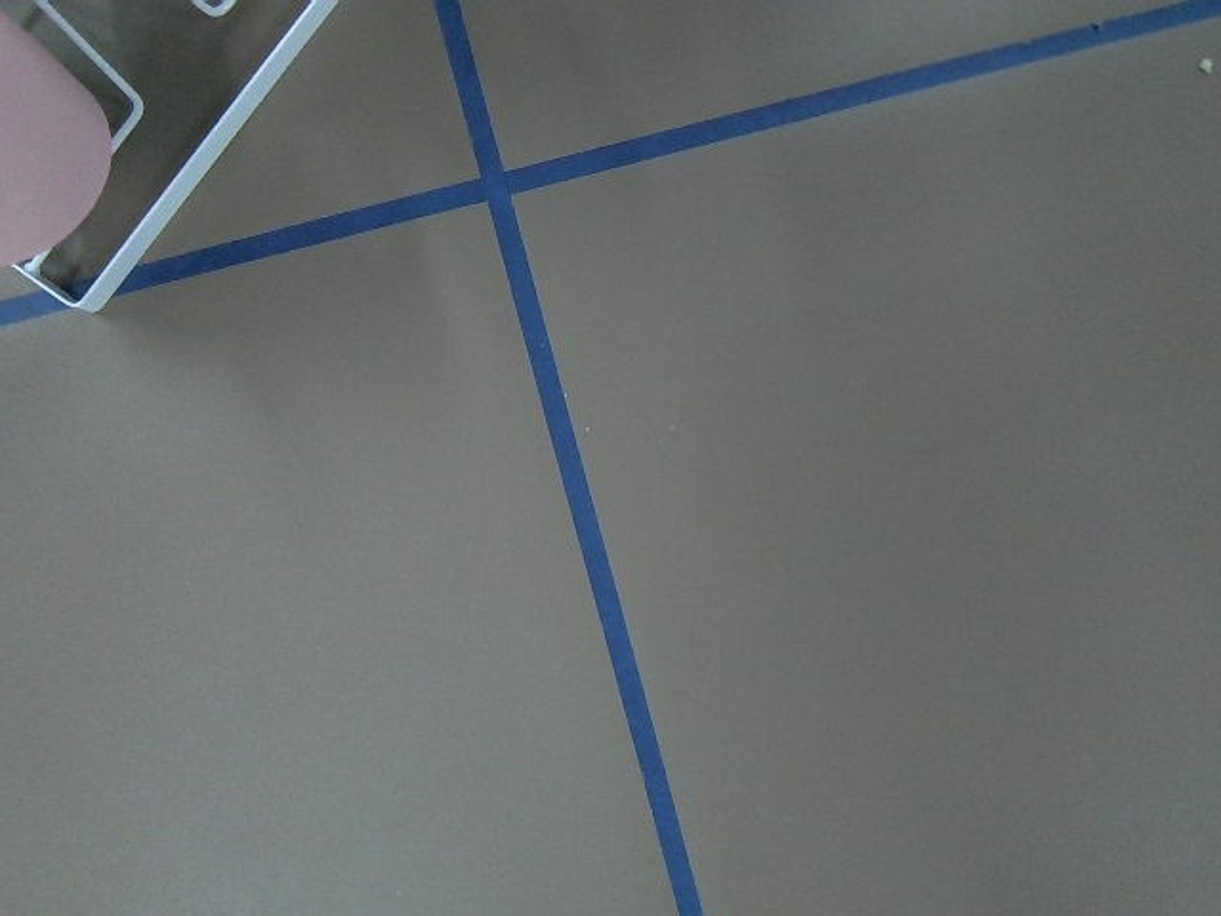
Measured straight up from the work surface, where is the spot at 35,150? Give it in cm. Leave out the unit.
8.3
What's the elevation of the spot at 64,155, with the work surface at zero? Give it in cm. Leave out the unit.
7.2
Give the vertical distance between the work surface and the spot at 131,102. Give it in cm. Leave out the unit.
0.0
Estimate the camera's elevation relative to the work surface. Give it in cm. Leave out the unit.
37.1
